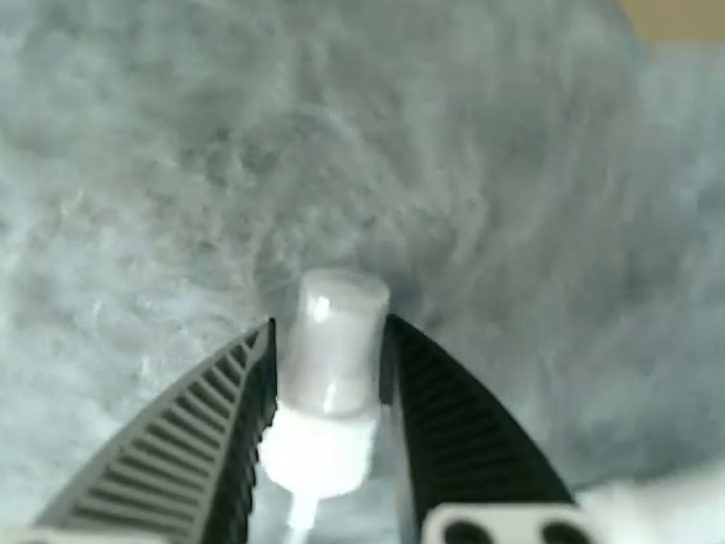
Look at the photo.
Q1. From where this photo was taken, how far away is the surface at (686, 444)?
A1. Its depth is about 5.7 in.

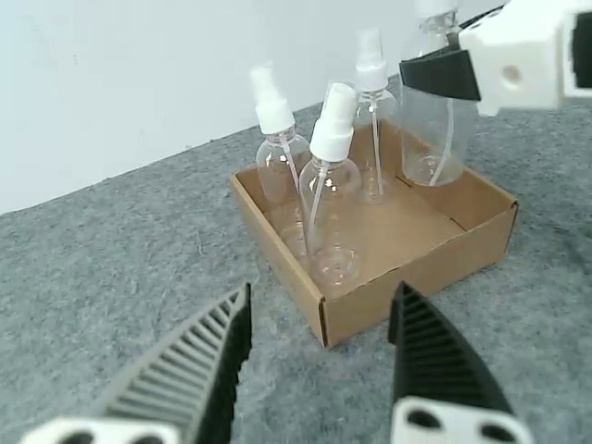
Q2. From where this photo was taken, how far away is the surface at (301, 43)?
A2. Its depth is about 17.9 in.

